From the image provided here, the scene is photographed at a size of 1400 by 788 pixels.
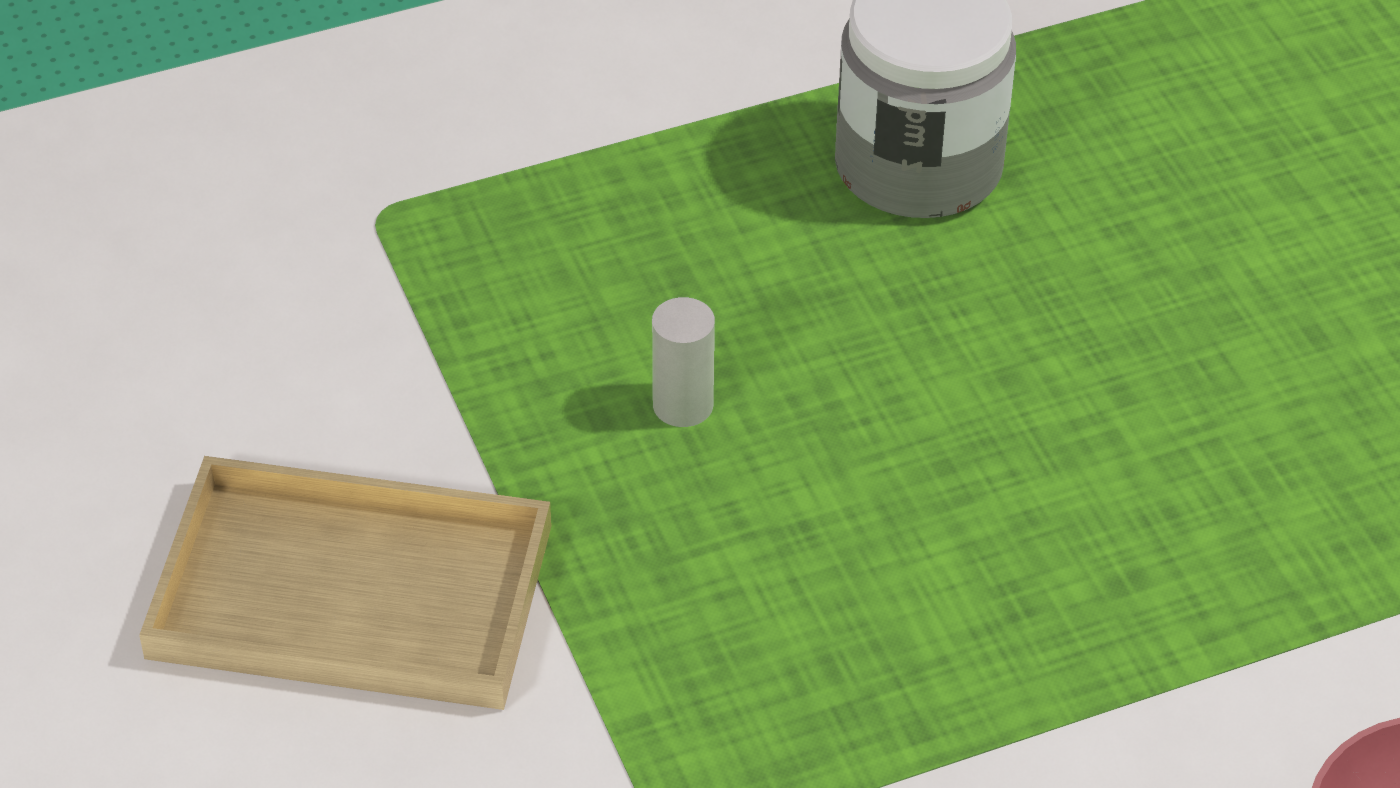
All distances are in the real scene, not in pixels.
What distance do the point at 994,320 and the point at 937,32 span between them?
5.66 inches

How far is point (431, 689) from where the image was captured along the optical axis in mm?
1354

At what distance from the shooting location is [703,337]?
4.680ft

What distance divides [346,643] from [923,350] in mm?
323

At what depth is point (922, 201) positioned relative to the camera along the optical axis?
1546 millimetres

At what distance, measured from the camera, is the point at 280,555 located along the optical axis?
141.0 centimetres

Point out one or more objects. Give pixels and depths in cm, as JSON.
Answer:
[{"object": "jar", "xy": [924, 103], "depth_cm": 149.7}, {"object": "cylinder", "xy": [683, 361], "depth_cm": 143.4}]

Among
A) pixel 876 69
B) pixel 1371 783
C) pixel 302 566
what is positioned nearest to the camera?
pixel 1371 783

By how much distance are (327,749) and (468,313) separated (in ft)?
0.869

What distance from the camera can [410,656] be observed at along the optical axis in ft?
4.502

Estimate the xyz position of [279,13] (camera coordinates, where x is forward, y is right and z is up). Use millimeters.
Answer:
(2922, -399, 361)

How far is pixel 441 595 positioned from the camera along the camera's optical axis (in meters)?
1.395

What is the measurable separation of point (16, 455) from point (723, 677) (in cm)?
35.7

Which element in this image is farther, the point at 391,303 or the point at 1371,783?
the point at 391,303

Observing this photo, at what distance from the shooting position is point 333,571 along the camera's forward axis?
140.4cm

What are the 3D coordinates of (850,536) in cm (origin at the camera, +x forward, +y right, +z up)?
(142.4, 7.0, -6.6)

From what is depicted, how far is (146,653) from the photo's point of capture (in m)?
1.370

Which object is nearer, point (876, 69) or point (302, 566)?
point (302, 566)
